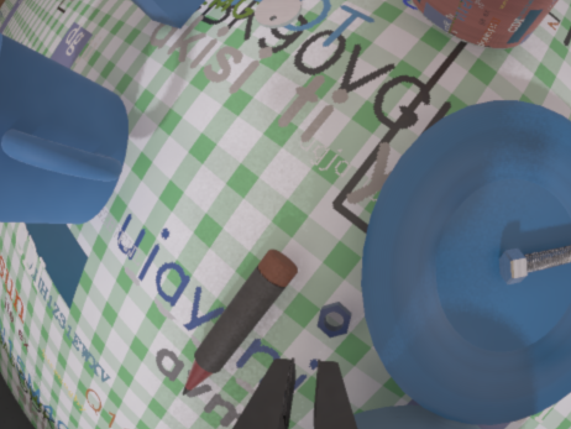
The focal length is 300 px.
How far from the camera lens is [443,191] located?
4.04 inches

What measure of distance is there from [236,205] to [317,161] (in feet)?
0.135

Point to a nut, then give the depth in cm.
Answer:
(330, 328), 11.6 cm

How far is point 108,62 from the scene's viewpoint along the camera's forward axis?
16.8 cm

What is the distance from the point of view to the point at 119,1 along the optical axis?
17.6 cm

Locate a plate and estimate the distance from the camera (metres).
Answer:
[459,245], 0.105 metres

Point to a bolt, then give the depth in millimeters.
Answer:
(519,265), 86 millimeters

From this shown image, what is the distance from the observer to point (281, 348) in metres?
0.125

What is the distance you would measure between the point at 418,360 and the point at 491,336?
38mm

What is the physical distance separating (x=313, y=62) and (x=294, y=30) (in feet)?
0.080

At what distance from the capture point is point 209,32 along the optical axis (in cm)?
14.6

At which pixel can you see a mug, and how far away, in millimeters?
(41,114), 95 millimeters

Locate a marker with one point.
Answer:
(241, 315)

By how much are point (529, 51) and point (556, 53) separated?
2.1cm

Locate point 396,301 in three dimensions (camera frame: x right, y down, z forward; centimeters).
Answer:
(4.1, 3.2, 10.1)

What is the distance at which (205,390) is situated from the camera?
0.440 ft

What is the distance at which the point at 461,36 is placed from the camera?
0.345 ft

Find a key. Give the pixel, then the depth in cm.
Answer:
(281, 4), 13.3 cm

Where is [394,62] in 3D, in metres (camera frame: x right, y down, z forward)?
(0.049, -0.072, 0.120)

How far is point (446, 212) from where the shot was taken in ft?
0.345
